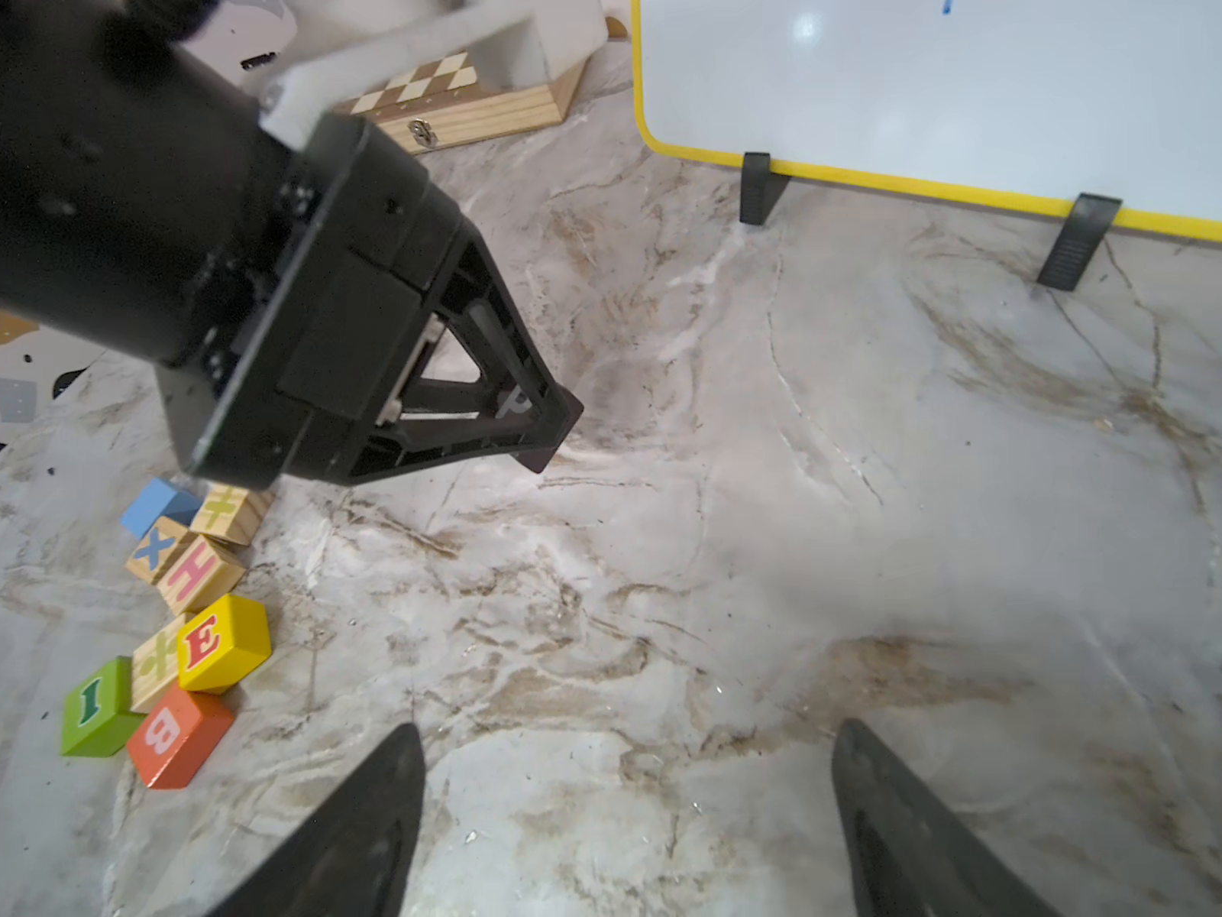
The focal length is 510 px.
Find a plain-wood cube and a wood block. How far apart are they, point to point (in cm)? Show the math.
Plain-wood cube: at (230, 517), depth ~ 26.6 cm
Wood block: at (224, 647), depth ~ 22.1 cm
Difference across the image ~ 5.8 cm
Depth difference = 26.6 - 22.1 = 4.5 cm
Total distance = sqrt(difference across the image**2 + depth difference**2) = sqrt(5.8**2 + 4.5**2) = 7.3 cm
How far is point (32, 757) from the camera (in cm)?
25.0
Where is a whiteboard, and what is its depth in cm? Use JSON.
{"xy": [1197, 109], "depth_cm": 16.5}
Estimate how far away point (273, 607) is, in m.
0.248
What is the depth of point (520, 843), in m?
0.169
